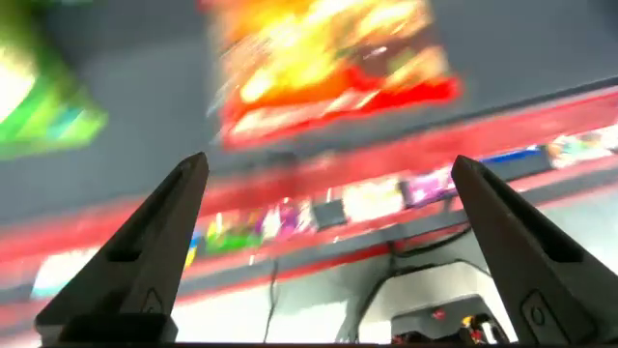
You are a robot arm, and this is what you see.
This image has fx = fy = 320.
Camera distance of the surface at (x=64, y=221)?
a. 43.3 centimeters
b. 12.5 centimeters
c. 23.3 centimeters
c
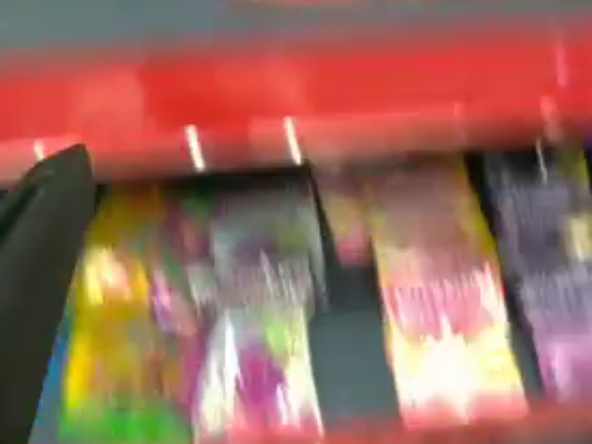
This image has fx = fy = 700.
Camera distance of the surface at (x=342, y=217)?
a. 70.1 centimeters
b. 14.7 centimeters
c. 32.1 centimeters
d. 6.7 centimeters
a
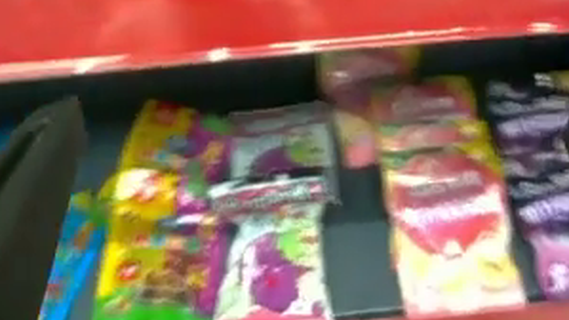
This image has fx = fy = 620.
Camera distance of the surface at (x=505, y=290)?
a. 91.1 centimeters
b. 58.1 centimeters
b
